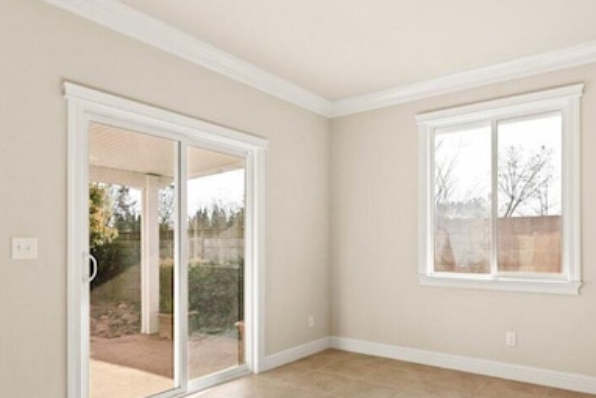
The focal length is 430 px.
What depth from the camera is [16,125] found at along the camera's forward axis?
9.07 feet

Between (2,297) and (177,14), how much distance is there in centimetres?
221

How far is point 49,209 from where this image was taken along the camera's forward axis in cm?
285

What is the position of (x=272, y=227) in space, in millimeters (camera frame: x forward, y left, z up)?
(4461, 247, -308)

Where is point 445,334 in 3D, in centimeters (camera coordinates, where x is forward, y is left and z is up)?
(416, -150, -138)

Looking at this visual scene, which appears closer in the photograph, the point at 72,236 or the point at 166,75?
the point at 72,236

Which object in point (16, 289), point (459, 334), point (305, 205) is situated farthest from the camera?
point (305, 205)

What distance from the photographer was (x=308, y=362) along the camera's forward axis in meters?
4.41

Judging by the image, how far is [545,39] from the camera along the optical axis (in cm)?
353

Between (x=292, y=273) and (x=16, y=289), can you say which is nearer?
(x=16, y=289)

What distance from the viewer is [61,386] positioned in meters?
2.77

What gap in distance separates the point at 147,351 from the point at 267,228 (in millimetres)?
1621

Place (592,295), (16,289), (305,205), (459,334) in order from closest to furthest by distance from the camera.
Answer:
(16,289) → (592,295) → (459,334) → (305,205)

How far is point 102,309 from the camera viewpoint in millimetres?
3098

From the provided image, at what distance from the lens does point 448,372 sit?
3.96 meters

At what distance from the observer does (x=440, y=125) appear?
14.6ft

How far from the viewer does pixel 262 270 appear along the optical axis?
4293mm

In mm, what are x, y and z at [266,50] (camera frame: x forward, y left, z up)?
(3945, 255, 1249)

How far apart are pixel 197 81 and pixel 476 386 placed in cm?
355

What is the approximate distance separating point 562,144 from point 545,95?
45 cm

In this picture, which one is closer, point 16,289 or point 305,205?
point 16,289

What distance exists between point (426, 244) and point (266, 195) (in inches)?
67.8

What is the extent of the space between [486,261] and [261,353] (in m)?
2.38
